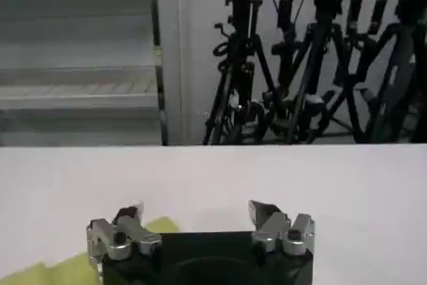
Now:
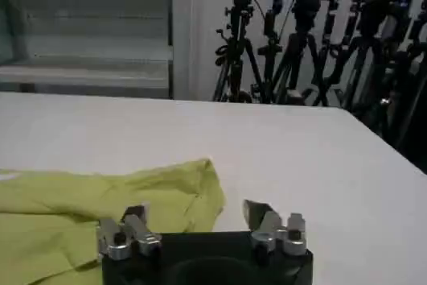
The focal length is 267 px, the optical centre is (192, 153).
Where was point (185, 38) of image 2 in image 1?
[173, 36]
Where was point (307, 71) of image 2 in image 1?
[329, 69]
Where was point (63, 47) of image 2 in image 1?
[21, 57]
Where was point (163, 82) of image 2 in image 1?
[151, 98]
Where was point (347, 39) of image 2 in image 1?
[376, 27]
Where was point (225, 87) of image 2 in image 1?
[231, 97]
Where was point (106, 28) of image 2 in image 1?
[73, 30]
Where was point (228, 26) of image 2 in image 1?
[230, 19]
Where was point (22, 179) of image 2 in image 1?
out of view
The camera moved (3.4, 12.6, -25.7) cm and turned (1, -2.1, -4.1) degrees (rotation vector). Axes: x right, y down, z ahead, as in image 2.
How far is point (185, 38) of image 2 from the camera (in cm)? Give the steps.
In image 1: (173, 36)
Lens distortion: small
Corrected for the turn = (173, 36) rotated by (-1, 2.1, 4.1) degrees = (191, 41)
Disparity in x = 191 - 185 = 6 px, too small to triangulate
Estimated depth ≈ 139.6 cm
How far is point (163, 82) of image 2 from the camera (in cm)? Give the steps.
In image 1: (151, 98)
Lens distortion: small
Corrected for the turn = (151, 98) rotated by (-1, 2.1, 4.1) degrees = (165, 101)
Disparity in y = 101 - 82 = 19 px
Pixels from centre = 101 - 153 = -52 px
Depth = (focal length · move down - pixels from centre · move ahead) / disparity = (267 · 12.6 - (-52) · (-25.7)) / 19 = (3364.2 - 1336.4) / 19 = 2027.8 / 19 = 106.7 cm
